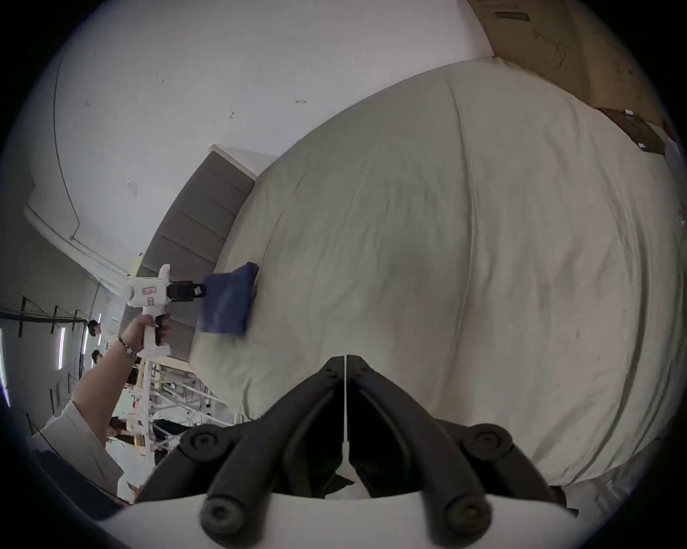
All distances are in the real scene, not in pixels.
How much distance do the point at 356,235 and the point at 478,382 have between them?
273 mm

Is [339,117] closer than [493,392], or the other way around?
[493,392]

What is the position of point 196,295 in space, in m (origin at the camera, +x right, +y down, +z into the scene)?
(-0.395, 0.055, 0.455)

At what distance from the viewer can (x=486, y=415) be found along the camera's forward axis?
0.131 m

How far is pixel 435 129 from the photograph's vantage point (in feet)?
1.072

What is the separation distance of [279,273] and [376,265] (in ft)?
0.788

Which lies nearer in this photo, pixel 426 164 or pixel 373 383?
pixel 373 383

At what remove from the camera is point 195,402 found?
140.1 centimetres

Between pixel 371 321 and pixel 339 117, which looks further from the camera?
pixel 339 117

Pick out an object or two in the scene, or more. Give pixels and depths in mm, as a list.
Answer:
- shirt [228, 300]: 463 mm

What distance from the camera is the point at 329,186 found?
46.6 cm

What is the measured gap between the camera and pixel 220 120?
78.4 cm

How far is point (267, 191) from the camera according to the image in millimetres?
796

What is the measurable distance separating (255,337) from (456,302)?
387 millimetres

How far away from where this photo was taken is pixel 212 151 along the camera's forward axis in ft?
3.005

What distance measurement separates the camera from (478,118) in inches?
10.55

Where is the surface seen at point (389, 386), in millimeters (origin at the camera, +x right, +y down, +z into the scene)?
(19, 47, 76)

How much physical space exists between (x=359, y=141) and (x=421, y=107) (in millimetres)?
204
